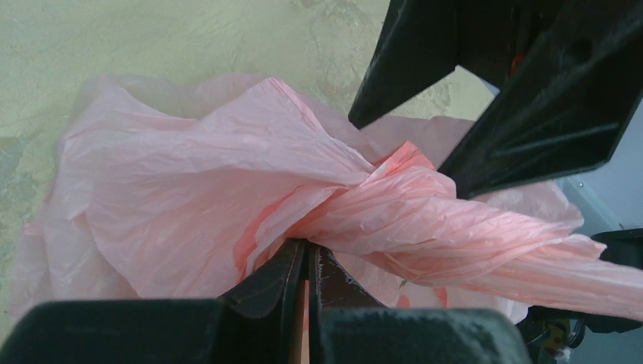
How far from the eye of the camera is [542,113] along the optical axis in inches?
4.60

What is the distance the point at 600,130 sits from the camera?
128 mm

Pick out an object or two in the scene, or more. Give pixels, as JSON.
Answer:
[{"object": "twisted pink handle", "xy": [470, 228]}, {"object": "bag", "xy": [189, 174]}]

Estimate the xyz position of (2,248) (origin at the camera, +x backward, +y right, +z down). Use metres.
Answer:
(-0.195, -0.196, 0.038)

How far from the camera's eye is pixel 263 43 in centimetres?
33.6

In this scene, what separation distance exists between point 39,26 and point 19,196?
131mm

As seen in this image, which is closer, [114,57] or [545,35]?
[545,35]

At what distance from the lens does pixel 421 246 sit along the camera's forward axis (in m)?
0.103

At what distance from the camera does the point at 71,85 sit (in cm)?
23.8

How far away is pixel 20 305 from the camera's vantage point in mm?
190

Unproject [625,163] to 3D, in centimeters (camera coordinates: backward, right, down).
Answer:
(-53.0, 49.1, -3.5)

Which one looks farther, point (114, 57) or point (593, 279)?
point (114, 57)

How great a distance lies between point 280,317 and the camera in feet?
0.209

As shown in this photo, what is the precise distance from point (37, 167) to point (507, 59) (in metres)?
0.295

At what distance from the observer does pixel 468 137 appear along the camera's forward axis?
0.422 ft

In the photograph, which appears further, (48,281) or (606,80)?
(48,281)

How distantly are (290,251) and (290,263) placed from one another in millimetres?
11

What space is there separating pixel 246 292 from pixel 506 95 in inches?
4.35
